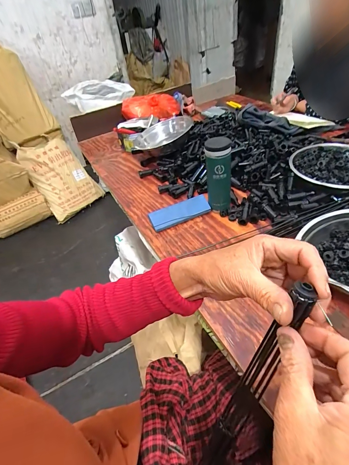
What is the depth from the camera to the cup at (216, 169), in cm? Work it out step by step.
Opposite edges: (217, 136), (217, 212)
Physical size parallel to the image plane ≈ 18.7 cm
Size in pixels = 212 - 136 = 76 px
Focal length ≈ 250 px
Depth = focal length · physical size / size in pixels = 250 · 18.7 / 76 = 61.5 cm
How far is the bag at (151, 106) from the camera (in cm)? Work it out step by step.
Opposite edges: (121, 109), (179, 105)
Physical size parallel to the image plane ≈ 27.7 cm
Size in pixels = √((179 - 121)² + (109 - 105)²) = 58 px
Depth = focal length · physical size / size in pixels = 250 · 27.7 / 58 = 119.4 cm
